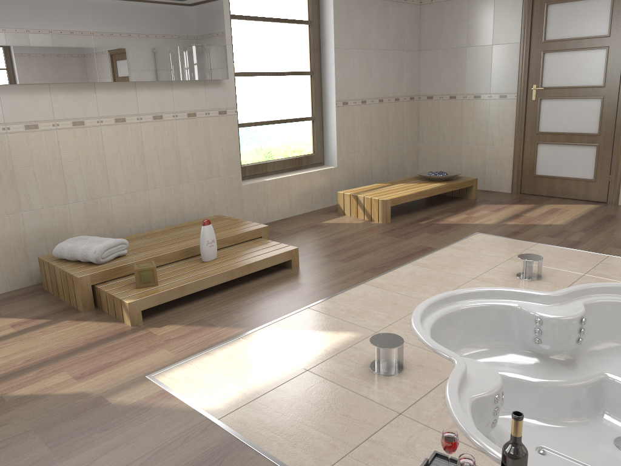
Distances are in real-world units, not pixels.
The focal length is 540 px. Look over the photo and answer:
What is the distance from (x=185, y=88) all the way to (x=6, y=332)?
221 centimetres

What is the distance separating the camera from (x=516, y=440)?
1.51 m

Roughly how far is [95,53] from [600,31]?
14.6ft

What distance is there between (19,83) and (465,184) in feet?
13.4

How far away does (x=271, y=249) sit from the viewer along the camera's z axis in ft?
12.3

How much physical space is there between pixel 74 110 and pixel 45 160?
387 mm

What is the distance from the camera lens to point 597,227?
4.47 meters

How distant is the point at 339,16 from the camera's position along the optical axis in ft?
17.4

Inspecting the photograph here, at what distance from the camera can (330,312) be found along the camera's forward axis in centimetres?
300

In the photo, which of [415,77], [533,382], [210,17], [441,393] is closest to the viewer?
[441,393]

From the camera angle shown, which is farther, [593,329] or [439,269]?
[439,269]

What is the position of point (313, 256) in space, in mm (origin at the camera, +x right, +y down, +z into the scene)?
(25, 174, 4000)

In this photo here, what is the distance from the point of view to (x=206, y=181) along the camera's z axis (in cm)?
448

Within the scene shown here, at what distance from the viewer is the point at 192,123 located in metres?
4.30

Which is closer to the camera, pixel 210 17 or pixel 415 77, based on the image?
pixel 210 17

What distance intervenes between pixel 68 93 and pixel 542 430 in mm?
3571

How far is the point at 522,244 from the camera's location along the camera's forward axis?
4.09 metres

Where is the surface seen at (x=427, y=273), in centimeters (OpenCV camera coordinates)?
(77, 27, 354)

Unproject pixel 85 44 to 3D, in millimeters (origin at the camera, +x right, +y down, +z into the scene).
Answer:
(-1477, -1238, 3536)

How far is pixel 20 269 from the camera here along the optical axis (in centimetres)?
355

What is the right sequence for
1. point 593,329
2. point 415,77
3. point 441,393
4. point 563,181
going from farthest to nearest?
point 415,77 > point 563,181 > point 593,329 > point 441,393

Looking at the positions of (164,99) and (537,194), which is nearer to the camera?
(164,99)

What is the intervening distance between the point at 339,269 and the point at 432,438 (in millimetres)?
1876
